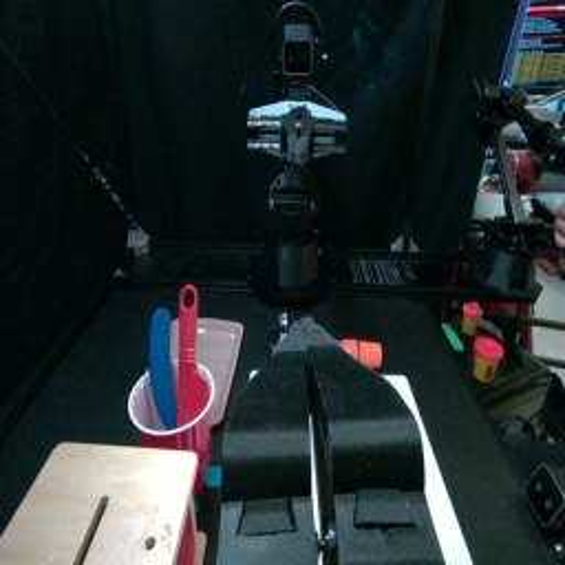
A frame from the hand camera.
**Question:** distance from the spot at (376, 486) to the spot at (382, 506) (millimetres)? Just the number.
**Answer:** 3

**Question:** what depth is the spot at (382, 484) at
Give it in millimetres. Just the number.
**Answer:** 70

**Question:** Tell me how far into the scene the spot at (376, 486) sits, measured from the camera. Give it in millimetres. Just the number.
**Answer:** 70

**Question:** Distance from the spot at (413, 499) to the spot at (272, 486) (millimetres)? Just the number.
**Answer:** 29

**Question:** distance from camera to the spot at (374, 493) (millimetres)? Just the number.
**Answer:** 70

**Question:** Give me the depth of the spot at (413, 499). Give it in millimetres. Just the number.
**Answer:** 70

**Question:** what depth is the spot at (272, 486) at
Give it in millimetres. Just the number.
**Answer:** 70

